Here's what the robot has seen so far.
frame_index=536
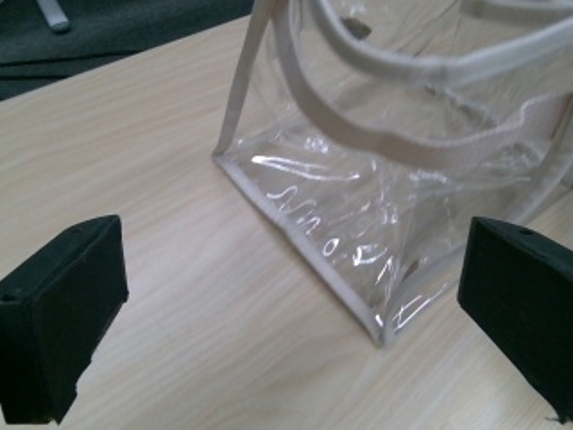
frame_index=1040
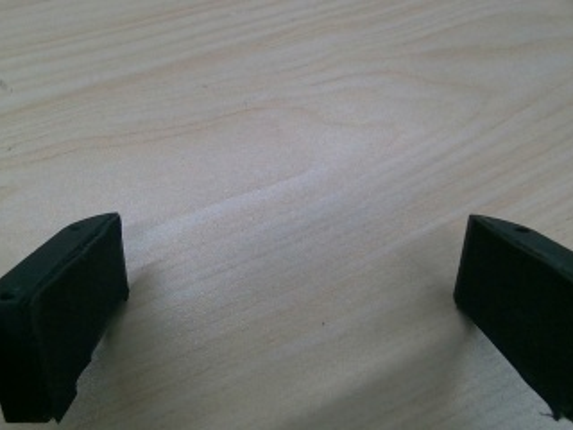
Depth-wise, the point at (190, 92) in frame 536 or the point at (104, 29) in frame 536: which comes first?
the point at (190, 92) in frame 536

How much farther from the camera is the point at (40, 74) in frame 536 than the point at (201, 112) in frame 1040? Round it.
1.14 meters

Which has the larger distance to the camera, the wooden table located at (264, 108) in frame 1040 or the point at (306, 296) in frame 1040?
the wooden table located at (264, 108) in frame 1040

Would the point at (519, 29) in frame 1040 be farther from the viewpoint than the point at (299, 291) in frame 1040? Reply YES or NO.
YES

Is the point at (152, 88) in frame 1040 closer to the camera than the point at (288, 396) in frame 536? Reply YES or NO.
YES

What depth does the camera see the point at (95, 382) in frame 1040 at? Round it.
0.09 meters

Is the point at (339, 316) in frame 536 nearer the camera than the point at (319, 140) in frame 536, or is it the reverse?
the point at (339, 316) in frame 536

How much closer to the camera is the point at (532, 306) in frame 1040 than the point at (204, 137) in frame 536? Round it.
0.28 meters

